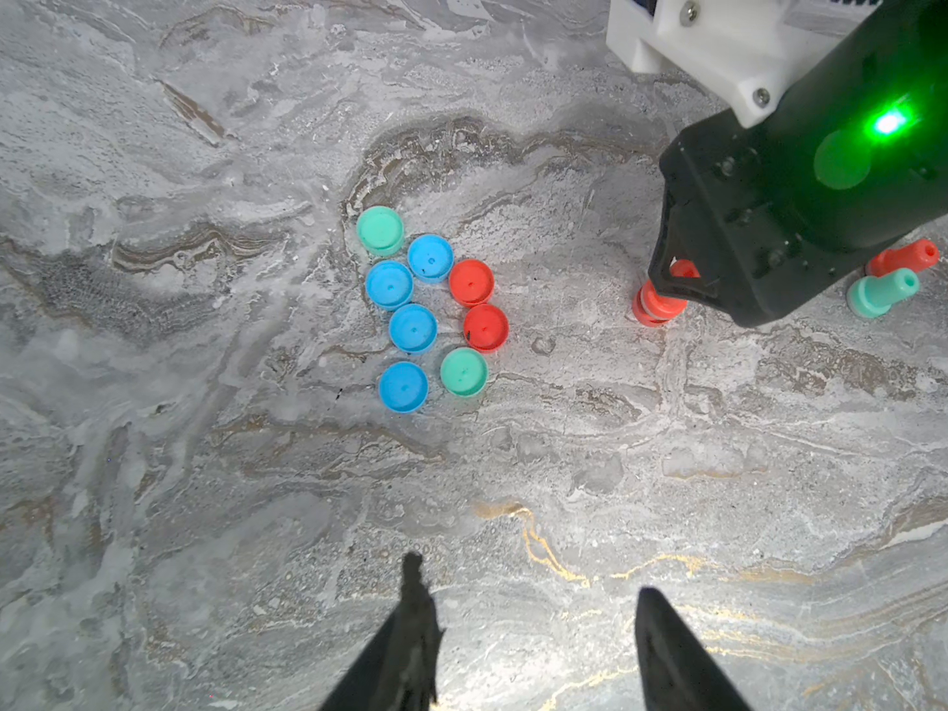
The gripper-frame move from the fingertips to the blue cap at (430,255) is 6.2 cm to the left, 2.7 cm up and 19.5 cm forward.
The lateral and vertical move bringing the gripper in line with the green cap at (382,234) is 8.9 cm to the left and 3.8 cm up.
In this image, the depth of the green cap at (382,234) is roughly 25.5 cm.
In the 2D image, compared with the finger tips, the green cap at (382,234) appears higher.
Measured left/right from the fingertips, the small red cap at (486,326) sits 2.8 cm to the left.
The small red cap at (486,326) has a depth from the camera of 25.2 cm.
